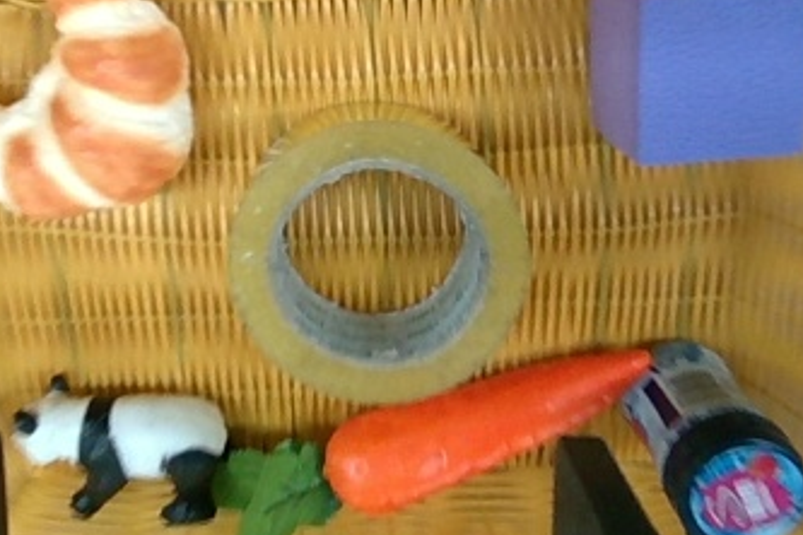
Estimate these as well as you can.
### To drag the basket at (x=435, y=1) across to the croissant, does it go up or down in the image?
Down

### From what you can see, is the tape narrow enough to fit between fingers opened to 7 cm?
No

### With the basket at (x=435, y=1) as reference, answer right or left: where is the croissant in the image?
Left

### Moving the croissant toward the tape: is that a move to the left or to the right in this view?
Right

